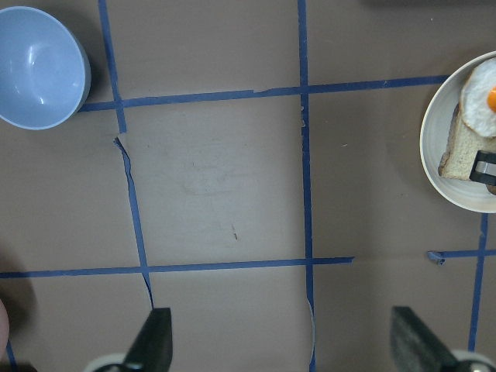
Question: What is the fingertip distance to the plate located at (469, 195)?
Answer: I estimate 411 millimetres.

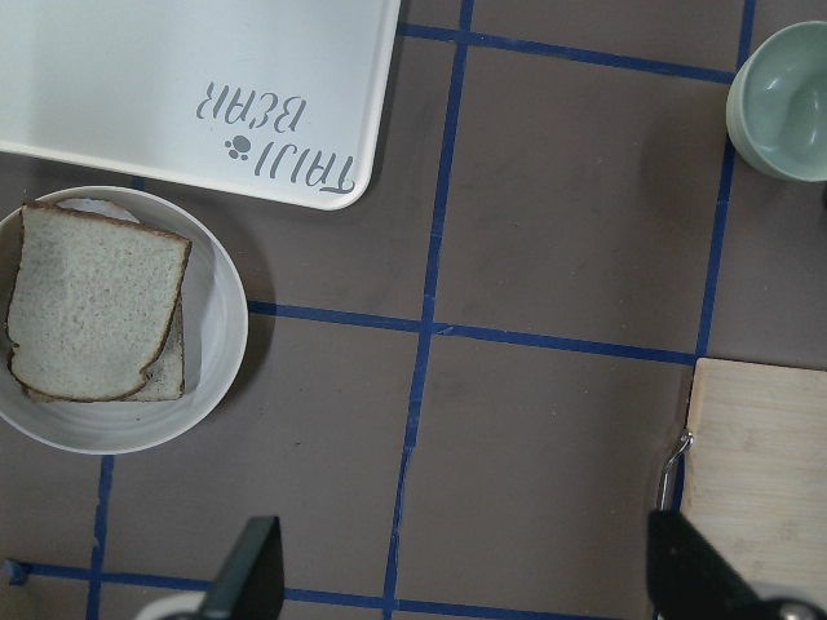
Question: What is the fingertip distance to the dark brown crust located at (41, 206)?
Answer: I estimate 427 millimetres.

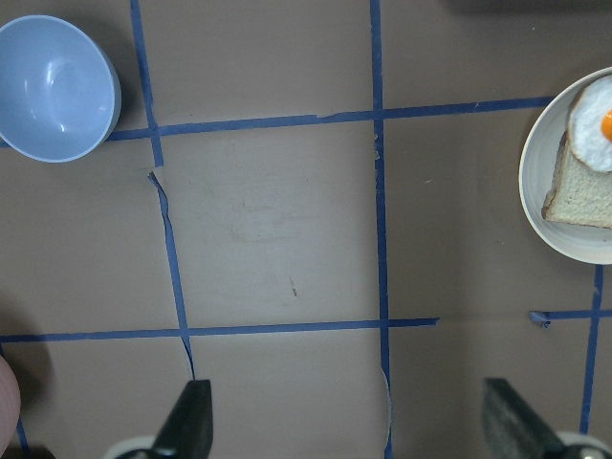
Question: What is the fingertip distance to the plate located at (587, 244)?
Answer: I estimate 422 millimetres.

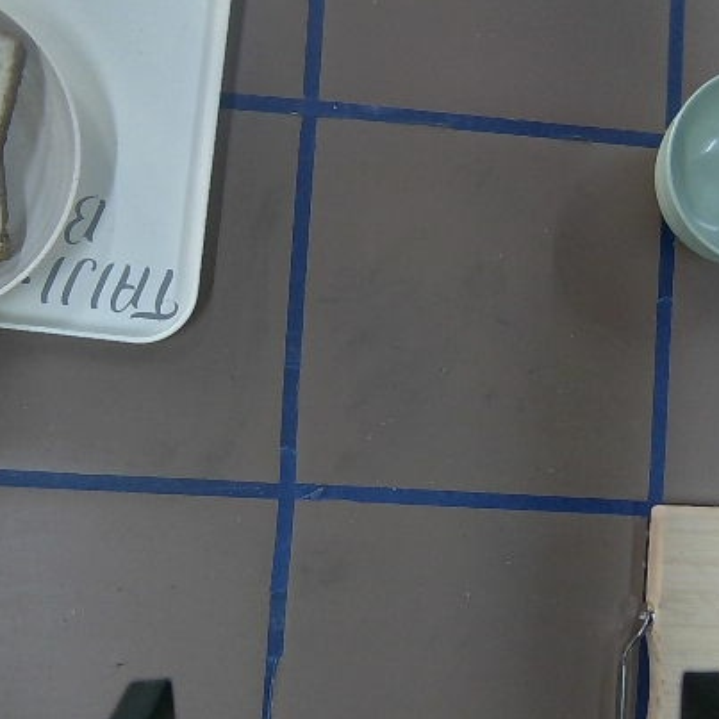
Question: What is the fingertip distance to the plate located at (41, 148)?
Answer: I estimate 442 millimetres.

